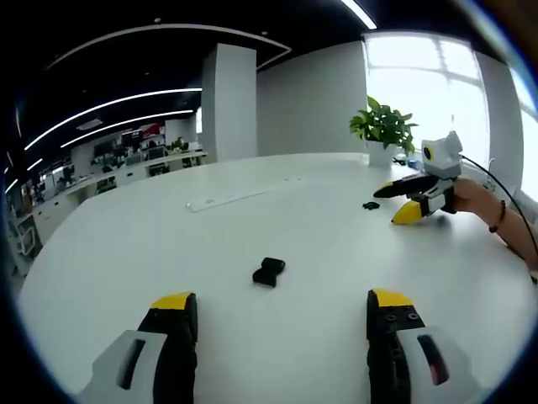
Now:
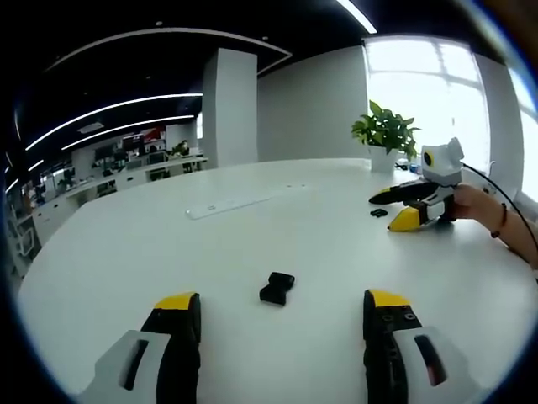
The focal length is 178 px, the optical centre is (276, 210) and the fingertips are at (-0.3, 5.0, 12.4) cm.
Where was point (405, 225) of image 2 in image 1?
[407, 219]
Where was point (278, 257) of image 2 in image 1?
[276, 250]
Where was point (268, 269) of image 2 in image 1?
[263, 256]
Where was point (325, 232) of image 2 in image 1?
[321, 224]
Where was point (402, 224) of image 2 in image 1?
[404, 217]
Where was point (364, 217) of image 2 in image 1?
[361, 211]
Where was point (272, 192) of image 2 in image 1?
[271, 186]
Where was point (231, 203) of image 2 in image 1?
[230, 197]
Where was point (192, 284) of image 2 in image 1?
[190, 281]
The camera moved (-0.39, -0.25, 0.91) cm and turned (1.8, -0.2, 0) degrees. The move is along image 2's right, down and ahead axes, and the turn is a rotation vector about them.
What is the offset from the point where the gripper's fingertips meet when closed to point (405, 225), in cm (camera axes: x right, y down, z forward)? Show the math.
Match in image 1: (407, 219)
Lens distortion: too large to triangulate
Estimated depth ≈ 19.3 cm
Right of the camera ≈ 17.4 cm
Down from the camera ≈ 2.1 cm
From the fingertips = (right, down, depth) - fingertips = (17.4, 2.1, 19.3) - (-0.3, 5.0, 12.4) = (17.7, -2.9, 6.9) cm
Would closing now pinch that exact spot? no
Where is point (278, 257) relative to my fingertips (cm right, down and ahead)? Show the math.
Match in image 1: (276, 250)
Lens distortion: small
Without the rotation = (276, 250) rotated by (-1.8, 0.2, 0) degrees = (277, 256)
Parallax in x = 277 - 278 = -1 px, too small to triangulate
Estimated depth ≈ 16.9 cm
Right of the camera = (x - centre x) · depth / focal length = (278 - 276) · 16.9 / 178 = 0.2 cm
Down from the camera = (y - centre y) · depth / focal length = (257 - 210) · 16.9 / 178 = 4.5 cm
From the fingertips = (right, down, depth) - fingertips = (0.2, 4.5, 16.9) - (-0.3, 5.0, 12.4) = (0.5, -0.5, 4.5) cm
Would closing now pinch that exact spot? no
